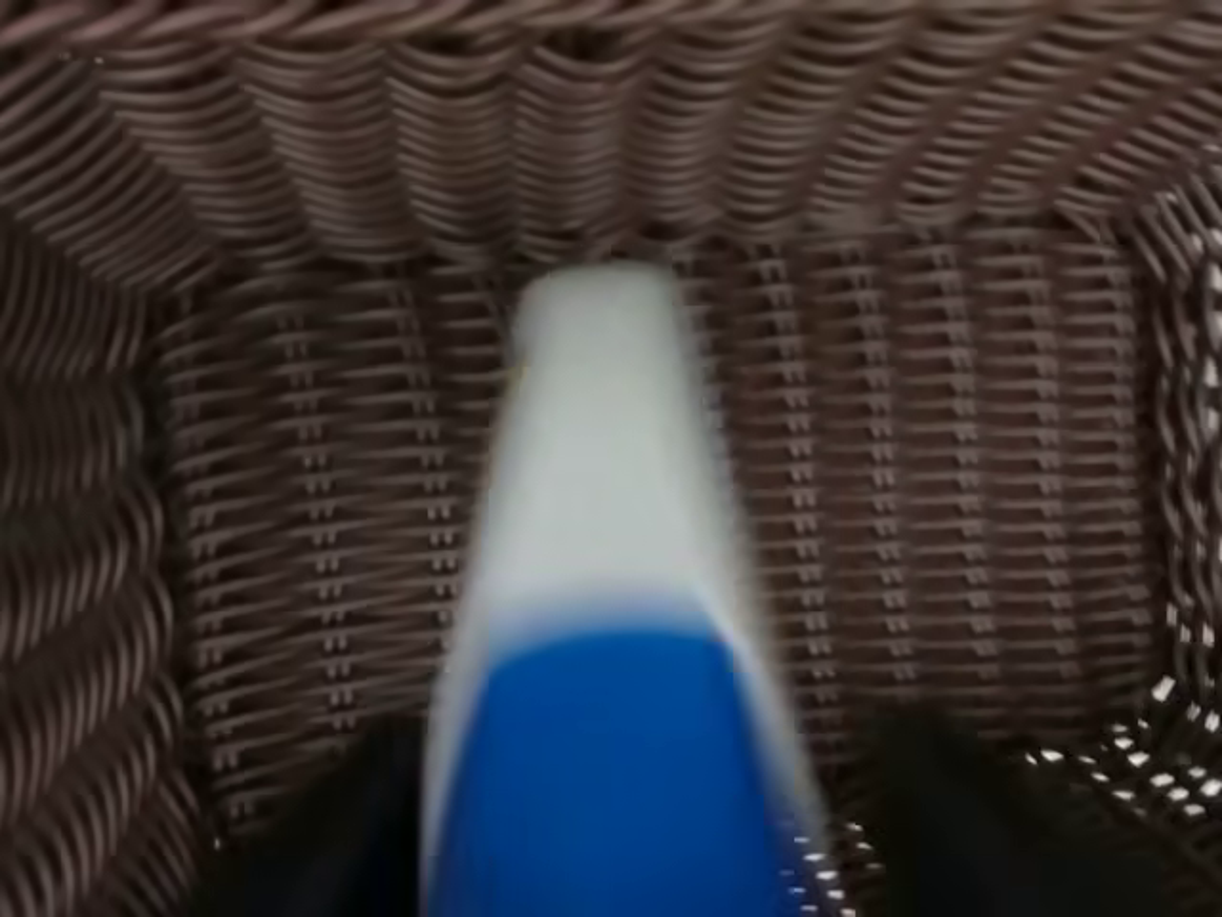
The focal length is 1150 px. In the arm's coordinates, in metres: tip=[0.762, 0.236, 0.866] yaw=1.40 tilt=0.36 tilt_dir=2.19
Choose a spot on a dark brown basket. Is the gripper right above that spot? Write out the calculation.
Dark brown basket: at (289, 480)
Spot straight below the gripper: (473, 511)
Gap right in the picture ≈ -0.039 m
Gap up in the picture ≈ 0.008 m
Picture right, in the arm's axes = (cos(yaw), sin(yaw)) = (cos(1.40), sin(1.40)) = (0.170, 0.985)
Picture up, in the arm's axes = (-sin(yaw), cos(yaw)) = (-0.985, 0.170)
Move = gap right × picture right + gap up × picture up = -0.039 × (0.170, 0.985) + 0.008 × (-0.985, 0.170) = (-0.015, -0.037) m
New position = tip + move = (0.762, 0.236) + (-0.015, -0.037) = (0.747, 0.199) m
Length of the move = √((-0.015)² + (-0.037)²) = 0.040 m
Lined up (within 0.02 m)? 0.040 ≥ 0.02, so no
